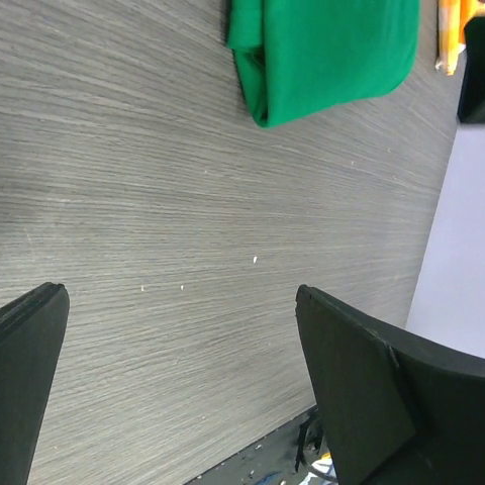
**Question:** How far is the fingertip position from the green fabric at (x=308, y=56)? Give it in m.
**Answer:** It's 0.195 m.

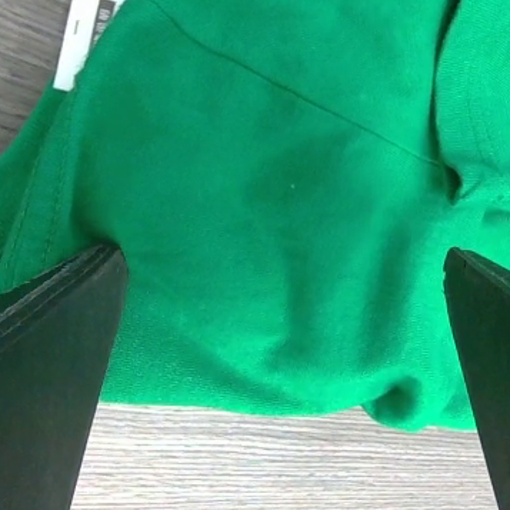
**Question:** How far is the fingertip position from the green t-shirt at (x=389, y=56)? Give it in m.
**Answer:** It's 0.071 m.

